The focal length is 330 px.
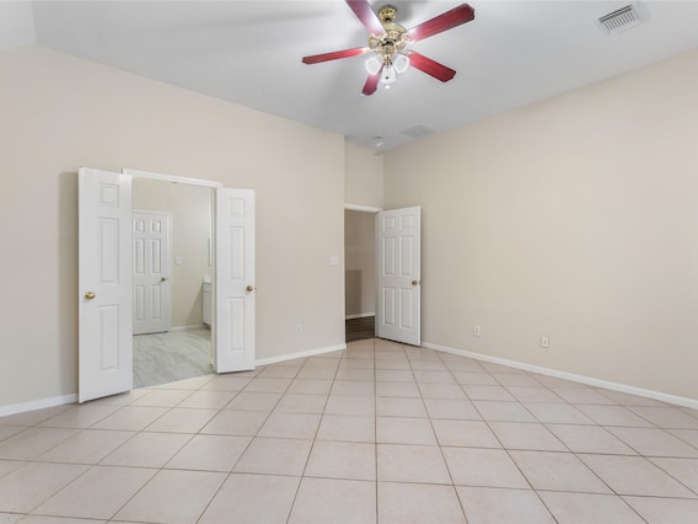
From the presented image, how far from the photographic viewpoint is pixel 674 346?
9.77ft

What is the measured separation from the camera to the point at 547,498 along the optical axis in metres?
1.76

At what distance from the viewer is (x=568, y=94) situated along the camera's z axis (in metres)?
3.56

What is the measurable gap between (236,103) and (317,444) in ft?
11.8

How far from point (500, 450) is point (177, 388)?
2.90 m

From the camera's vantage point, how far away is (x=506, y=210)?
4081mm

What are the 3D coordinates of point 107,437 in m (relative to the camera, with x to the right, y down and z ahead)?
(-1.70, 1.23, 2.33)

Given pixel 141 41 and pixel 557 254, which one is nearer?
pixel 141 41

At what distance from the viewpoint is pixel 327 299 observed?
460 centimetres

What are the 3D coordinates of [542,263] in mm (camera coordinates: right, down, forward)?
(2172, 19, 3783)

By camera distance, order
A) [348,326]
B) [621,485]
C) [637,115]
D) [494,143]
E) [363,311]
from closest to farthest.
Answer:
1. [621,485]
2. [637,115]
3. [494,143]
4. [348,326]
5. [363,311]

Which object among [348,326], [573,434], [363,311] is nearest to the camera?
[573,434]

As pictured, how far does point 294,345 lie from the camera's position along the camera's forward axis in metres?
4.29

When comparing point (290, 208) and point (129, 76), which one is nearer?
point (129, 76)

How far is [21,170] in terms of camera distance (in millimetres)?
2715

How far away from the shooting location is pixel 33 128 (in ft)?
9.08

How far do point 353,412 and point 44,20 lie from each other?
152 inches

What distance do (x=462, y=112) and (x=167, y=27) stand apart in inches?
124

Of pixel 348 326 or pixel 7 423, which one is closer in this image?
pixel 7 423

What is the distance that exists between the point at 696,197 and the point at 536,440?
2489 millimetres

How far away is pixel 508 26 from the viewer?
252 cm

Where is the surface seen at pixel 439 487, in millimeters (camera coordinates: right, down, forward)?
(492, 1231, 1833)

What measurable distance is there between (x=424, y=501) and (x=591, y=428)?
5.35 ft
